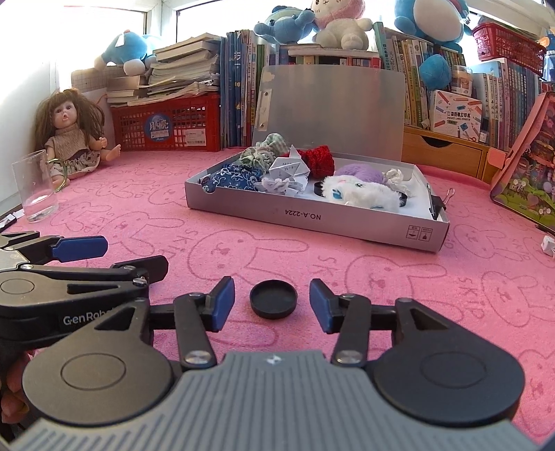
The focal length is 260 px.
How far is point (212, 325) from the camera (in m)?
0.09
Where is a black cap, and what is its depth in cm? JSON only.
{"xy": [273, 299], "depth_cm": 16.1}
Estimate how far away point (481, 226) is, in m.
0.28
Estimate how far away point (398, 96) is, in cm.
42.8
